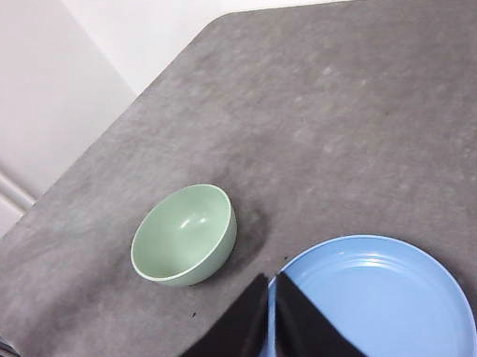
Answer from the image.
Give me the in-plane correction for aiming the gripper at the blue plate at (391, 299). Measure in centimetres. Return JSON. Count right and down as positive.
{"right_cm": 11.3, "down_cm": 16.9}
Still short of the blue plate at (391, 299) after the jaws advance 12 centimeters straight ahead? Return JSON.
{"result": true}
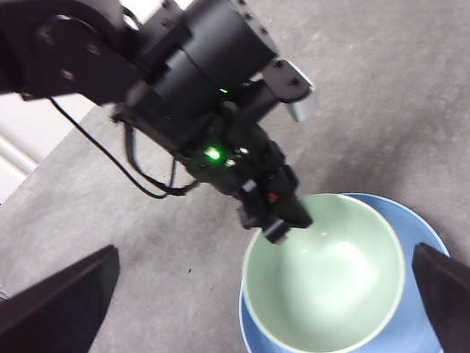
Give me the in-plane correction for aiming the gripper at the green bowl at (322, 291). Measure in centimetres. Return JSON. Count right and down as positive.
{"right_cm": 5.2, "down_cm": 17.3}
Still short of the blue plate at (407, 348) after the jaws advance 20 centimeters straight ahead? Return JSON.
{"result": false}
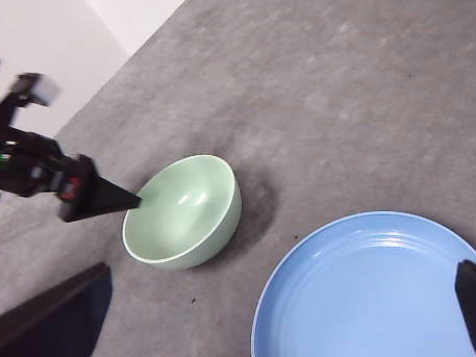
Give me the in-plane correction for aiming the gripper at the blue plate at (359, 332). Measure in centimetres. Return JSON. Positive means right and down.
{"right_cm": 6.2, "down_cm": 19.5}
Still short of the blue plate at (359, 332) after the jaws advance 31 centimeters straight ahead? Return JSON.
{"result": false}
